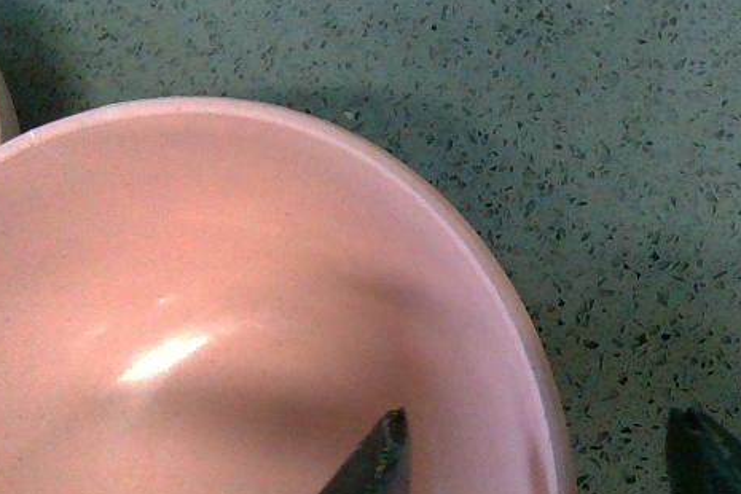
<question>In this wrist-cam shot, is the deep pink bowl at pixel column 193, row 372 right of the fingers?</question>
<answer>No</answer>
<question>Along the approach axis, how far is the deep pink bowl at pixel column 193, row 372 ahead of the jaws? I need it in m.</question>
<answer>0.047</answer>
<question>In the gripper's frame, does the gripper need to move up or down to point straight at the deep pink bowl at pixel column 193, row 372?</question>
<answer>down</answer>
